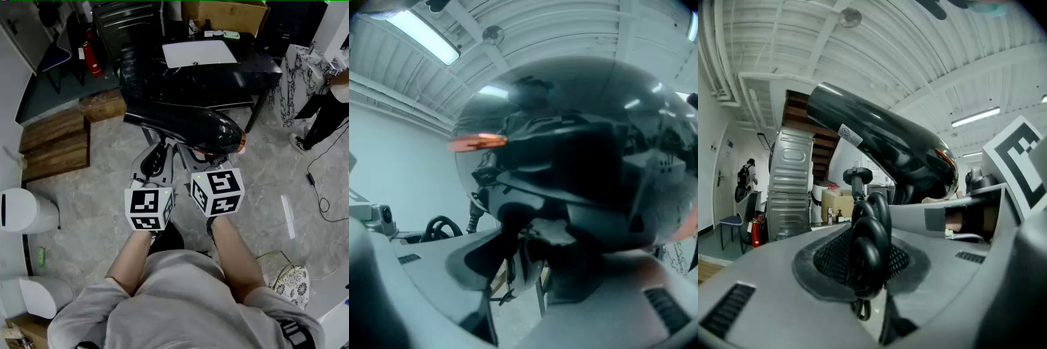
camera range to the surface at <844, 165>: 2.13 metres
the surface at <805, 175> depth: 1.12 metres
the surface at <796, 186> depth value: 1.03 metres
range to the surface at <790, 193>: 0.97 metres
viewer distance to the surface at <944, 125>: 2.52 metres
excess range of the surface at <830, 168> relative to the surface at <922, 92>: 1.33 metres
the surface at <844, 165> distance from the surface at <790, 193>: 1.29 metres
